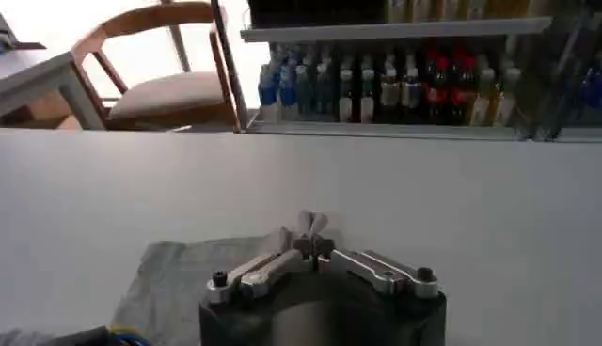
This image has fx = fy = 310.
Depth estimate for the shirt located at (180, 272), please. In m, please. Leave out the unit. 0.227
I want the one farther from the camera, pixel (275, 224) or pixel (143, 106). pixel (143, 106)
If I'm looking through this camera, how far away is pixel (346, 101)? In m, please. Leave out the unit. 1.068
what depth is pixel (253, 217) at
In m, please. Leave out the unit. 0.264
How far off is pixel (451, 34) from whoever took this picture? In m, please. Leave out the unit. 0.883
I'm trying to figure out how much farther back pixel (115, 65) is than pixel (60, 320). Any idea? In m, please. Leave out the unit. 1.701
